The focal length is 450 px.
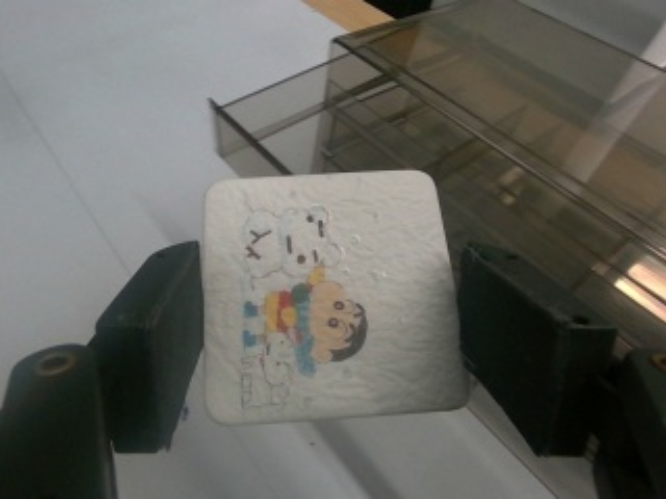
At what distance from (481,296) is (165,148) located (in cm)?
27.7

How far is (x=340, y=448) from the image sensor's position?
20.3 cm

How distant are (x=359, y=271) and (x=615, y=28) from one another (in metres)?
1.574

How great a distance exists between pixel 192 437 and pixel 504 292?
16.7 centimetres

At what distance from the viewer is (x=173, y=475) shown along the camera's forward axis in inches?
7.27

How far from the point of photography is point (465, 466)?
0.207 meters

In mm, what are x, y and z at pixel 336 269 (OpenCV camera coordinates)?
(0, 4, 90)

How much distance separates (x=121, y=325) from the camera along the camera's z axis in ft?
0.204

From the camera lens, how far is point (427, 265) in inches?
3.65

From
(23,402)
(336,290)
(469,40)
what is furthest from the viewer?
(469,40)

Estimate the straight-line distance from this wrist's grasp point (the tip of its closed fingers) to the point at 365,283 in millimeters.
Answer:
24

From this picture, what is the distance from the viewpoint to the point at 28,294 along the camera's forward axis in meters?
0.225

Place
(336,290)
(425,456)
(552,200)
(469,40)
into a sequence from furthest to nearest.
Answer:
(469,40) > (425,456) > (552,200) > (336,290)

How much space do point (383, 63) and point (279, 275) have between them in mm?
159

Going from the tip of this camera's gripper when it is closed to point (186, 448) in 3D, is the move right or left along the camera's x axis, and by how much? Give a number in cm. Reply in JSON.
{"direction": "left", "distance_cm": 6.2}

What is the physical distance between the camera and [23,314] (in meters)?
0.217

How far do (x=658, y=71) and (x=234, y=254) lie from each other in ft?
0.867

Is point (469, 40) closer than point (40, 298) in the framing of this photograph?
No

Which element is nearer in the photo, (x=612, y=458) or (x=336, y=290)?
(x=612, y=458)

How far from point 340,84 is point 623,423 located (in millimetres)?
196

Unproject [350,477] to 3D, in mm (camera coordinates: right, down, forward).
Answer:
(7, 98, 196)

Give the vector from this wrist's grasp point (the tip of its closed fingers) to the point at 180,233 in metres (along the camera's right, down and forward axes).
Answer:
(-0.090, -0.016, 0.150)

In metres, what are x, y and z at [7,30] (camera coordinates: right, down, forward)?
(-0.288, -0.195, 0.371)

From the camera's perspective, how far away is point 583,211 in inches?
6.76

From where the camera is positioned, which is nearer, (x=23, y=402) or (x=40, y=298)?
(x=23, y=402)

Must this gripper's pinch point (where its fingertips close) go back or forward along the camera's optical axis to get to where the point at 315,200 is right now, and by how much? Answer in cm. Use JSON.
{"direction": "back", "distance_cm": 1.8}

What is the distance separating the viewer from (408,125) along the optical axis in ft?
0.703
